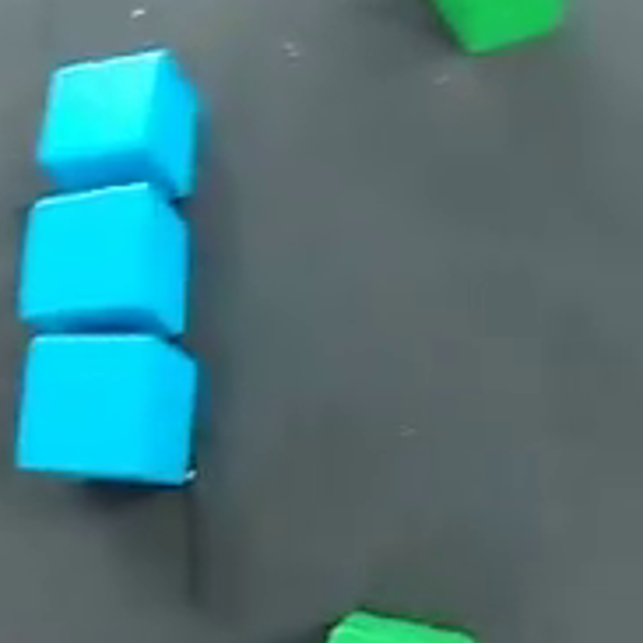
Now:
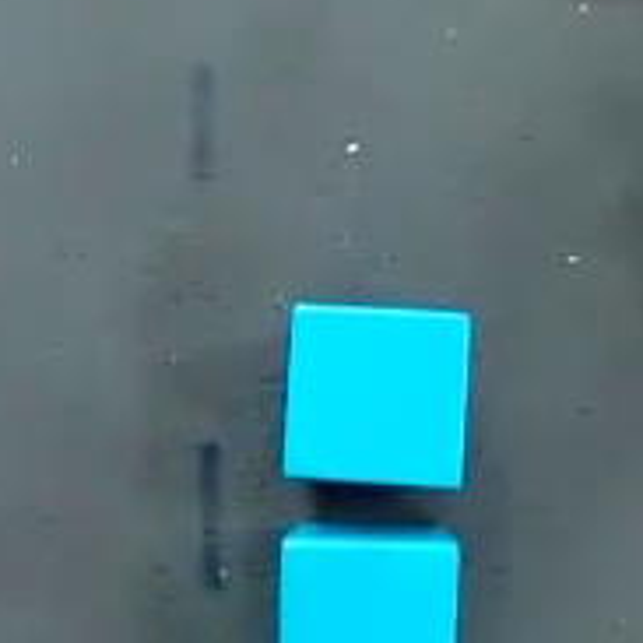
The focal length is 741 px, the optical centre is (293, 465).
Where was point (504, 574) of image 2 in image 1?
[244, 264]
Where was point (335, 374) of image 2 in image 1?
[84, 107]
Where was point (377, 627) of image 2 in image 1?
[102, 254]
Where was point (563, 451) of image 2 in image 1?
[288, 171]
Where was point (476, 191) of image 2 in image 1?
[225, 25]
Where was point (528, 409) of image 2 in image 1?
[259, 148]
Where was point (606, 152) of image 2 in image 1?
out of view
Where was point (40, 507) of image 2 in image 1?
out of view
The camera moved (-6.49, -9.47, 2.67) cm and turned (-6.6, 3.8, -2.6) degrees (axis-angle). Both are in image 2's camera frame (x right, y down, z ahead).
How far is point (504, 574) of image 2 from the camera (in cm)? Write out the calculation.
In image 1: (244, 264)
Lens distortion: too large to triangulate
Depth ≈ 14.7 cm
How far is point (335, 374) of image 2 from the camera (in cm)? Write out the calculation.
In image 1: (84, 107)
Lens distortion: too large to triangulate
Depth ≈ 12.2 cm
